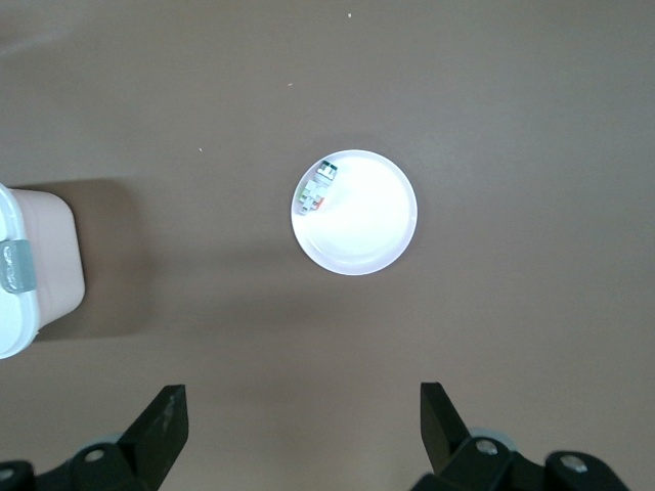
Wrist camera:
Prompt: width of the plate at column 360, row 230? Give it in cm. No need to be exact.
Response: About 19 cm

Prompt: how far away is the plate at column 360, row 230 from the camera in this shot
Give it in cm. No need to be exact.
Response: About 60 cm

